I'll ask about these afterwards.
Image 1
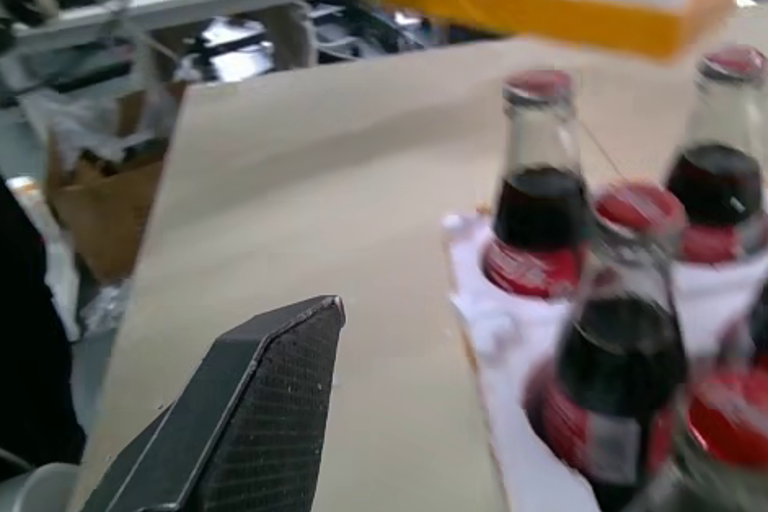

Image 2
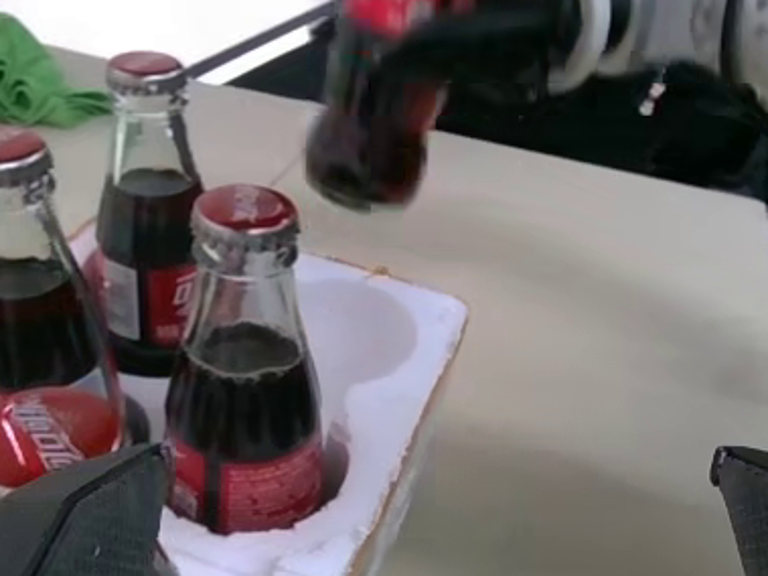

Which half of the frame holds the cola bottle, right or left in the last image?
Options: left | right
left
